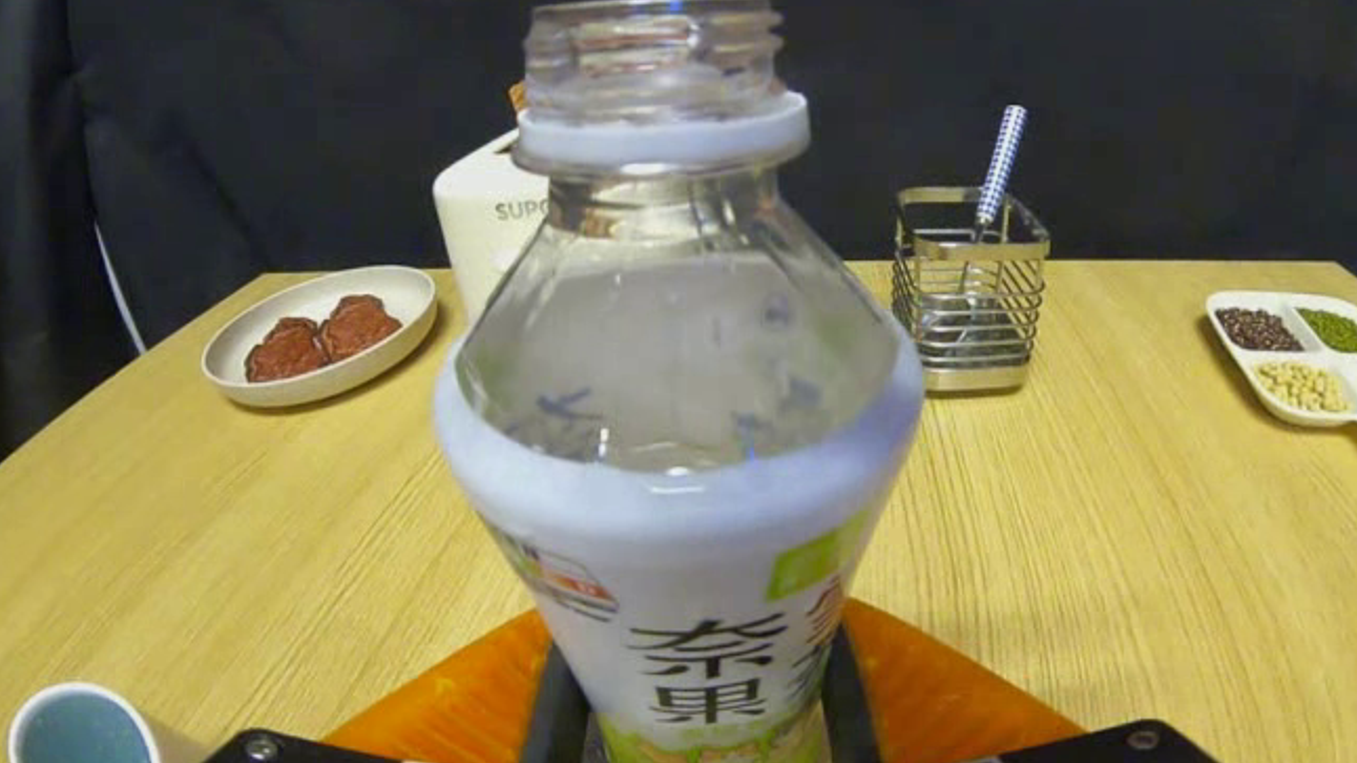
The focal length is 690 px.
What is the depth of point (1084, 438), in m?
0.30
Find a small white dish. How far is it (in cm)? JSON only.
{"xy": [402, 289], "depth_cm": 52.9}
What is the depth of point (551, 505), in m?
0.07
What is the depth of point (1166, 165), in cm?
45.6
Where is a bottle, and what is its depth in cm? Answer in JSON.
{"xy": [681, 373], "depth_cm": 6.9}
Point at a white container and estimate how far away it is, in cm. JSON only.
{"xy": [486, 194], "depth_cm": 27.6}
